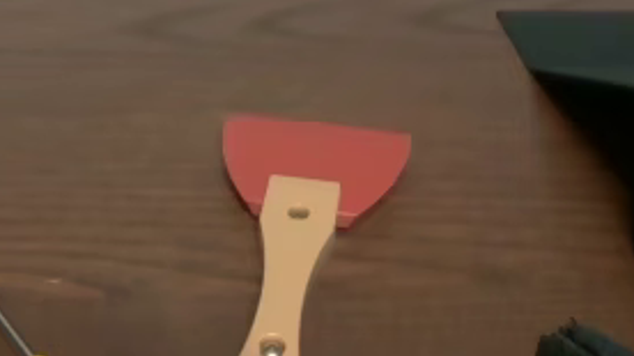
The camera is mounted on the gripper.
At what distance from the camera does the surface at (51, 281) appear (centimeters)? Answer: 32.3cm from the camera.
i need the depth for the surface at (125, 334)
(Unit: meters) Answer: Estimated at 0.304m.
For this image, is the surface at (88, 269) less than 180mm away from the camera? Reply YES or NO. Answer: NO
